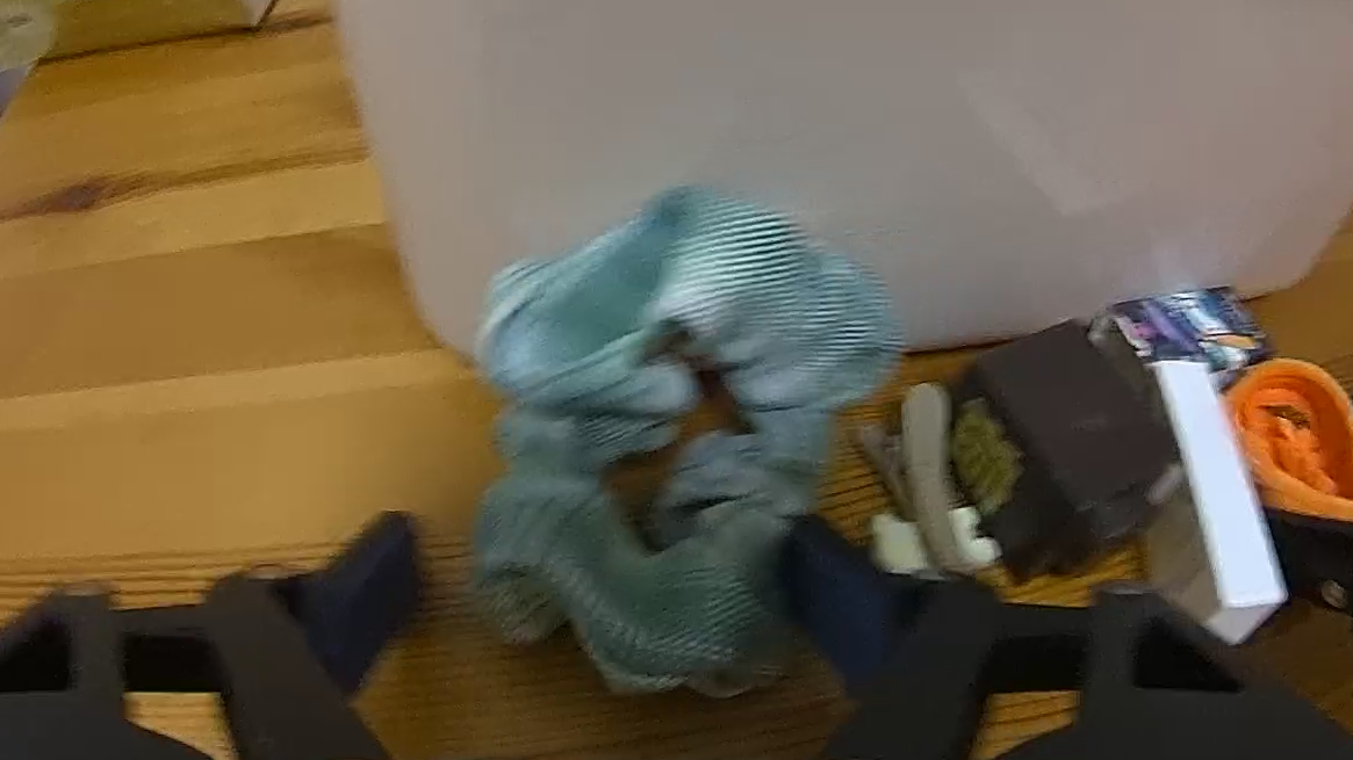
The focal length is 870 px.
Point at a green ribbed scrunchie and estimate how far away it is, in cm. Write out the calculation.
Position in the image: (671, 601)
Edges: (575, 632), (740, 200)
Span in the image = sqrt((740 - 575)^2 + (632 - 200)^2) = 462 px
Actual span ≈ 7.6 cm
Depth = focal length * actual span / span in the image = 870 * 7.6 / 462 = 14.3 cm
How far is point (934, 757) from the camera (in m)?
0.063
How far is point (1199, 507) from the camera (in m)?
0.141
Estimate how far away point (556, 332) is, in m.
0.140
